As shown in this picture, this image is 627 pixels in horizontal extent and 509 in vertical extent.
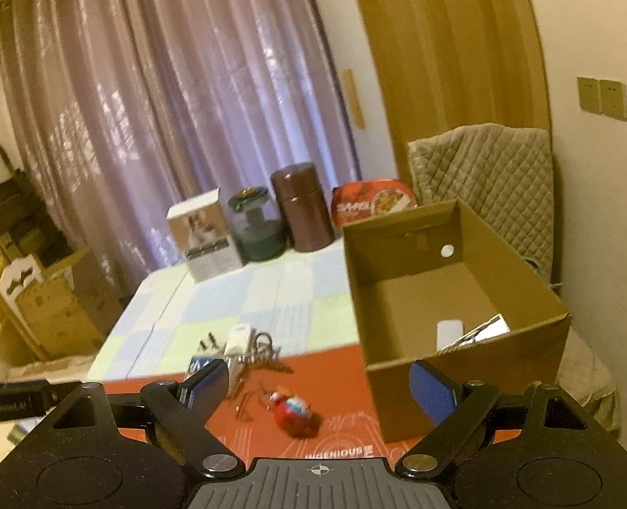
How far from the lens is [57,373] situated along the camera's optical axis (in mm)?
1074

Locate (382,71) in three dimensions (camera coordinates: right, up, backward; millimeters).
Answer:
(162, 441, -726)

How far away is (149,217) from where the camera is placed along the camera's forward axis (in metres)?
1.723

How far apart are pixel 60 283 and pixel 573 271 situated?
1.827 m

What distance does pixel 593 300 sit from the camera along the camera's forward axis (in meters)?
0.735

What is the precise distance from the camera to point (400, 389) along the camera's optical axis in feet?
0.965

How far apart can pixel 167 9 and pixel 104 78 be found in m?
0.472

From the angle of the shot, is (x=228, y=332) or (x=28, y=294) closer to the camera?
(x=228, y=332)

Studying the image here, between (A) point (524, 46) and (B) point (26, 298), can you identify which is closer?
(A) point (524, 46)

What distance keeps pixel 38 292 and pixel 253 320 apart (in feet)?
3.763

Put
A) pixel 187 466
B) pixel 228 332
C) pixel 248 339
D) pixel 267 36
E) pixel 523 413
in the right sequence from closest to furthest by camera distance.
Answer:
pixel 187 466, pixel 523 413, pixel 248 339, pixel 228 332, pixel 267 36

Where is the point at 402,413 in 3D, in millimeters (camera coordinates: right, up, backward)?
(91, -161, -313)

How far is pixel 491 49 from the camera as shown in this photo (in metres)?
0.686

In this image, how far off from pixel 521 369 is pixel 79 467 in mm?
360

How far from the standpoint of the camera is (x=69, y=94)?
4.442 ft

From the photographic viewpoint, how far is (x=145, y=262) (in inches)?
72.78

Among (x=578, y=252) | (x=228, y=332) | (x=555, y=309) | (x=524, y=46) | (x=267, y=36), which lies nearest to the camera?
(x=555, y=309)

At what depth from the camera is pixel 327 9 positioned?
106.9 centimetres

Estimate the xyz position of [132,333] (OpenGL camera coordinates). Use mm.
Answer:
(-415, -172, -689)

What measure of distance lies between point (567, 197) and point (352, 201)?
2.138 ft

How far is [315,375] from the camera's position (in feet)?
1.536

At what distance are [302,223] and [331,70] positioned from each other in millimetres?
996

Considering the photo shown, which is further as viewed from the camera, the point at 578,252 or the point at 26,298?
the point at 26,298
